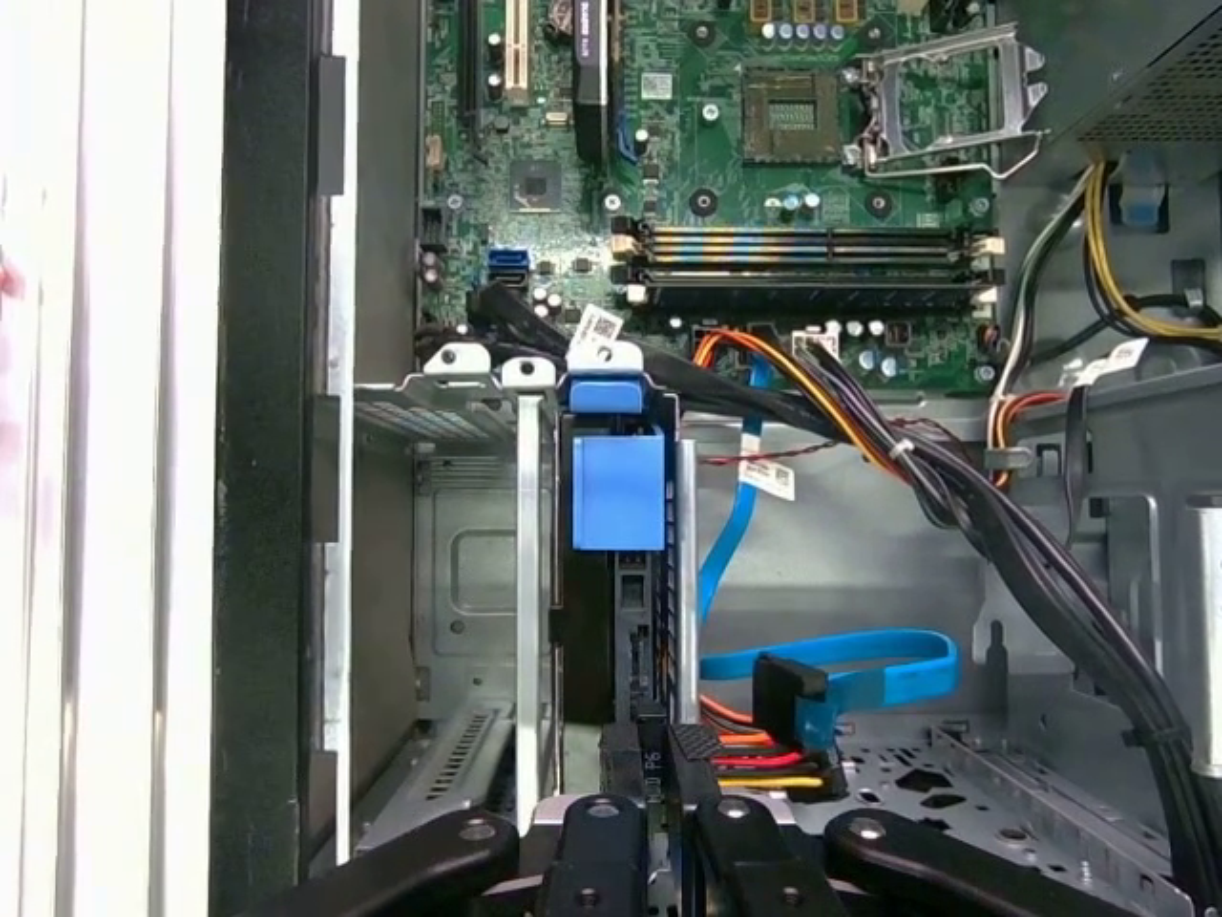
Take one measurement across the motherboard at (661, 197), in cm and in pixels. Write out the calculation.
Actual span ≈ 24.5 cm
Opposite edges: (422, 197), (991, 197)
Span in the image = 991 − 422 = 569 px
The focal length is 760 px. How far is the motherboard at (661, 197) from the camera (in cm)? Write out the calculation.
Depth = focal length × actual span / span in the image = 760 × 24.5 / 569 = 32.7 cm
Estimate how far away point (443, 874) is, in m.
0.10
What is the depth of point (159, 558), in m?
0.33
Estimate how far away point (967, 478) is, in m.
0.25
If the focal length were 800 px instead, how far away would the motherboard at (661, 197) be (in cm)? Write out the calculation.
Depth = focal length × actual span / span in the image = 800 × 24.5 / 569 = 34.4 cm
